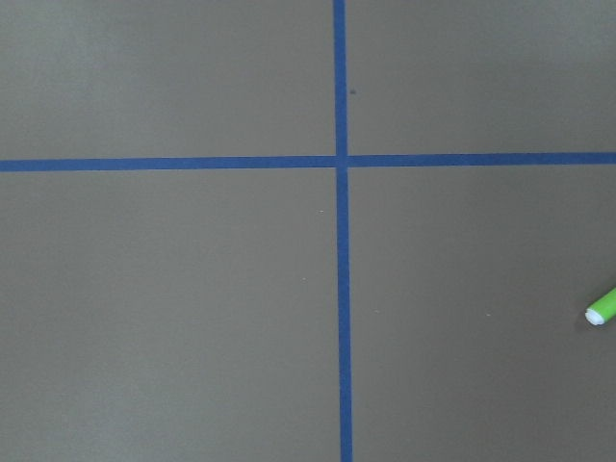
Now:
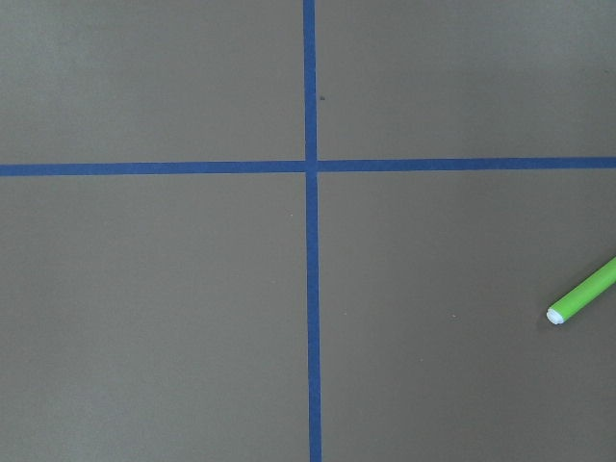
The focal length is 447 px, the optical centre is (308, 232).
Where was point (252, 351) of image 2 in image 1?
[282, 348]
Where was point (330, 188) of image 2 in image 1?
[360, 183]
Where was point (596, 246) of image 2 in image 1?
out of view
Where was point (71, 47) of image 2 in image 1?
[101, 42]
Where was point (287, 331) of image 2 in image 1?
[316, 328]
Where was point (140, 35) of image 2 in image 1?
[169, 29]
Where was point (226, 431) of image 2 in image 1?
[255, 427]
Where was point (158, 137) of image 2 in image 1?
[187, 132]
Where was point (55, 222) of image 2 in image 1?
[86, 218]
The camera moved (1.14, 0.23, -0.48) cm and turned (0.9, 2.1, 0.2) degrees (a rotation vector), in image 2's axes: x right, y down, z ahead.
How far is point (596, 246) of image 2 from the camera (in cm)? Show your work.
Same point in image 1: out of view, so can't triangulate
Depth: about 38.1 cm
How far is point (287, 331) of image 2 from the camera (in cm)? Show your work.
Same point in image 1: (316, 328)
Lens distortion: small
Corrected for the turn = (316, 328) rotated by (-0.9, -2.1, -0.2) degrees = (300, 335)
Shift in x = 300 - 287 = 13 px
Pixels from centre = 300 - 308 = -8 px
Depth = (focal length * move right - pixels from centre * move ahead) / shift = (447 * 1.14 - (-8) * (-0.48)) / 13 = (509.58 - 3.84) / 13 = 505.74 / 13 = 38.9 cm
